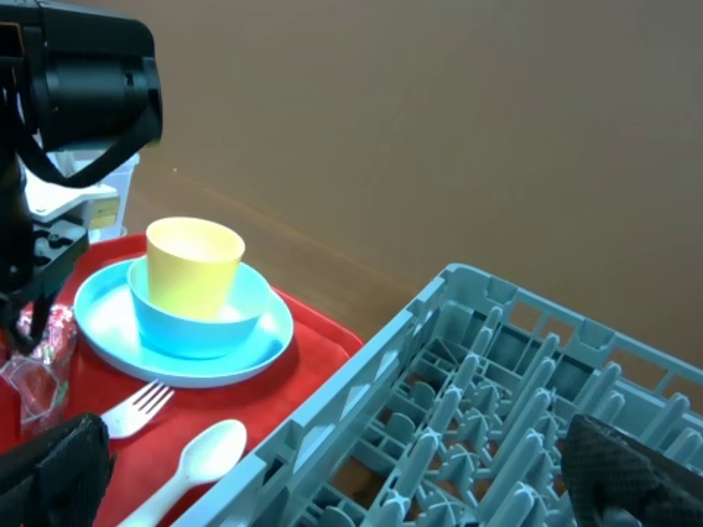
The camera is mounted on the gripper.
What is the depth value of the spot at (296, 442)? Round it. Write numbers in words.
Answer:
nine inches
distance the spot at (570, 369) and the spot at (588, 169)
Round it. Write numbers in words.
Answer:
nine inches
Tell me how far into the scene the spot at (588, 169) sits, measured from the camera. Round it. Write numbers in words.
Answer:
twenty-one inches
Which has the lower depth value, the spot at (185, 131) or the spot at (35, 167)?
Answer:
the spot at (35, 167)
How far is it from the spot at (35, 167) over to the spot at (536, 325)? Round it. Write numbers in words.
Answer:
seventeen inches
